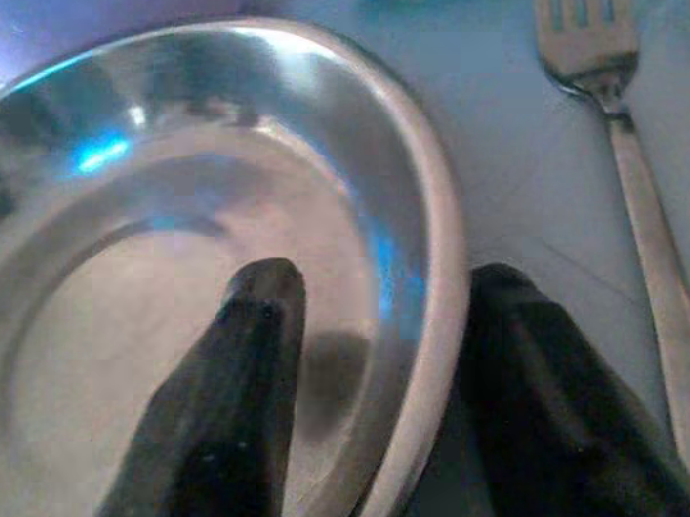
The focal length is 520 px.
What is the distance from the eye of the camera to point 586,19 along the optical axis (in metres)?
0.12

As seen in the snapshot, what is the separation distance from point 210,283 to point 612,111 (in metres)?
0.10

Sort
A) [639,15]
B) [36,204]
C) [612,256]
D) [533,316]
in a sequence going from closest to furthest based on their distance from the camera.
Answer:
[533,316] → [612,256] → [639,15] → [36,204]

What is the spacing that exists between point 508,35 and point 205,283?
0.342ft

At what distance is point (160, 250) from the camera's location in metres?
0.15

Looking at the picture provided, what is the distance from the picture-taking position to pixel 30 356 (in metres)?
0.14

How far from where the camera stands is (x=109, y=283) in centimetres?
14.8

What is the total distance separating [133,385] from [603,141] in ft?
0.40

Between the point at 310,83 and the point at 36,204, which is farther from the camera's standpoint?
the point at 36,204

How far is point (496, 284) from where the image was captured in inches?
3.46

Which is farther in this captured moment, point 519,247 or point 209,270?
point 209,270

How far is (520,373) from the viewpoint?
6.9 centimetres

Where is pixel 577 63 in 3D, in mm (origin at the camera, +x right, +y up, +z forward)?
(54, 45, 120)

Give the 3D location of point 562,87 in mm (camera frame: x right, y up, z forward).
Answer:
(51, 40, 121)

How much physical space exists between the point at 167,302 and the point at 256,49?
0.233 feet

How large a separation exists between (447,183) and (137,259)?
0.319 ft

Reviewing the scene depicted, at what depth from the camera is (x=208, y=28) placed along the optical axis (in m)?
0.14

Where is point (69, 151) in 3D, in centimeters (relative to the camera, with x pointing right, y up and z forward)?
(-8.8, 3.4, 16.3)

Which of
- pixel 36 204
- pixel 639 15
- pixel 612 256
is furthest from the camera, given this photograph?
pixel 36 204

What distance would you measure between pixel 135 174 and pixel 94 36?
42mm

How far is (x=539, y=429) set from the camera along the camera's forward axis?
0.06m

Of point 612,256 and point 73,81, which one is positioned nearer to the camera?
point 612,256

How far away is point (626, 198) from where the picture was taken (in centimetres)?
10.0
